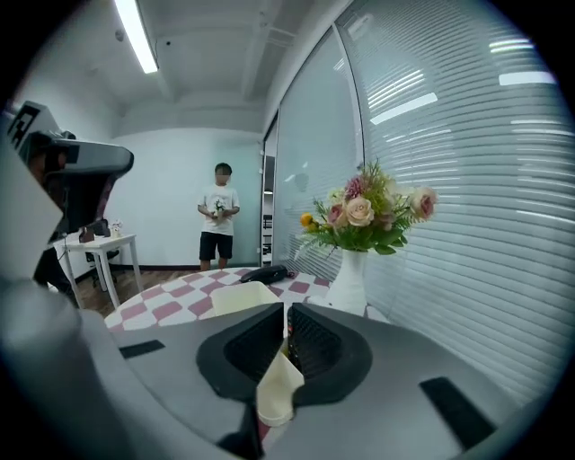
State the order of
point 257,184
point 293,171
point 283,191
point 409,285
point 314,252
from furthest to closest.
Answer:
point 257,184, point 283,191, point 293,171, point 314,252, point 409,285

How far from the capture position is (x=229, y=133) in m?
1.88

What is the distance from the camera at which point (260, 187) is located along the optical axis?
219.9 centimetres

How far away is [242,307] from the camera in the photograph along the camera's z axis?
0.969 ft

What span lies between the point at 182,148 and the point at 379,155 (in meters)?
2.65

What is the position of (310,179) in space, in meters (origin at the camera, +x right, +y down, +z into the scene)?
(0.134, -0.326, 0.750)

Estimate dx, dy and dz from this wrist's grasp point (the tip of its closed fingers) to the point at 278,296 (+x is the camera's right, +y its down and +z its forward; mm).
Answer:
(-25, 154, 332)

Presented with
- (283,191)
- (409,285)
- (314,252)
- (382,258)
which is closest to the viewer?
(409,285)

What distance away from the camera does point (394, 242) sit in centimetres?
19.9

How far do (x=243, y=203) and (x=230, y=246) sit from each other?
767 mm

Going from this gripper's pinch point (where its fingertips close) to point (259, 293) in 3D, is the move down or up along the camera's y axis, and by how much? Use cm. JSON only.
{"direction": "down", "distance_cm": 9.1}

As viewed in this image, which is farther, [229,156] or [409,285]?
[229,156]

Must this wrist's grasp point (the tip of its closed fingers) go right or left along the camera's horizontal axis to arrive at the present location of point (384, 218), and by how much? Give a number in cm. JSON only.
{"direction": "right", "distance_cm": 16.0}

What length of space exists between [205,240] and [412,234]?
6.306ft

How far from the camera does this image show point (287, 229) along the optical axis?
3.495ft

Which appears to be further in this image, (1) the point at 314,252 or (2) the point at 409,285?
(1) the point at 314,252

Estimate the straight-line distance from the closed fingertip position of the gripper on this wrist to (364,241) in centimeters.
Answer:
18.0

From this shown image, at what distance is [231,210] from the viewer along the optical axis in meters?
1.67

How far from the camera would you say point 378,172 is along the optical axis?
0.16 metres

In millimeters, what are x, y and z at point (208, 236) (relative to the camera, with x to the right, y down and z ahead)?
(-1009, 19, 1607)

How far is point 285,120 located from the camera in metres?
1.12

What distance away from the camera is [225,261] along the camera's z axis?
1846 millimetres

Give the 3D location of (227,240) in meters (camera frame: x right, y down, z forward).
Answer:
(-0.804, 0.068, 1.745)

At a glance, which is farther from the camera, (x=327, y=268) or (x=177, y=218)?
(x=177, y=218)

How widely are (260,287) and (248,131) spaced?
103.28 inches

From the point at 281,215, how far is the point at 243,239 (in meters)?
1.26

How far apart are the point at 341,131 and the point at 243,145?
6.884ft
